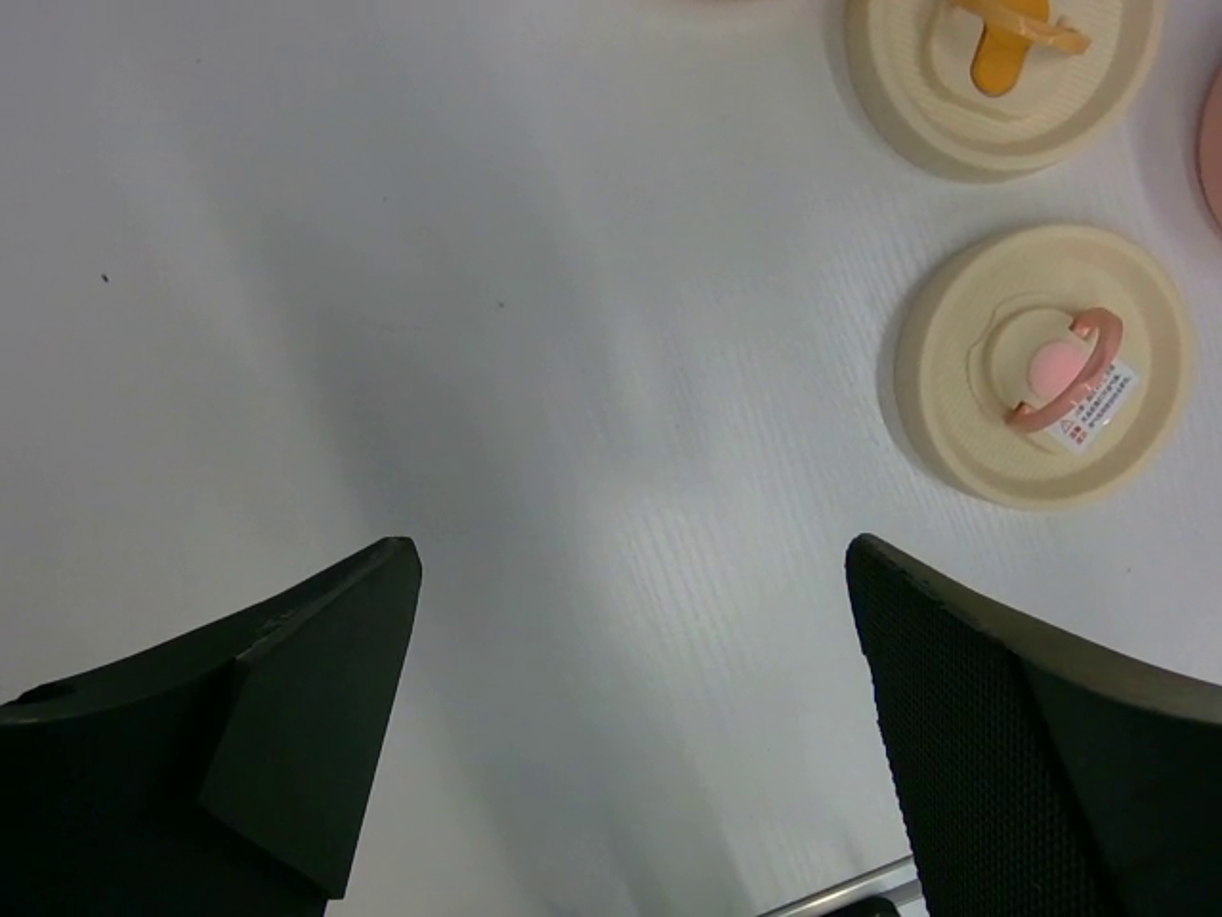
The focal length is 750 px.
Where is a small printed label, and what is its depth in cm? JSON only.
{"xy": [1079, 428], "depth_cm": 29.8}
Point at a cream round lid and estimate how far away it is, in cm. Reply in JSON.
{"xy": [1045, 354], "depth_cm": 29.3}
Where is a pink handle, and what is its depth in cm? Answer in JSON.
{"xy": [1028, 419], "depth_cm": 28.8}
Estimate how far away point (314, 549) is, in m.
0.303
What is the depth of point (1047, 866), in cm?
7.7
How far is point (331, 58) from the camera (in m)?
0.277
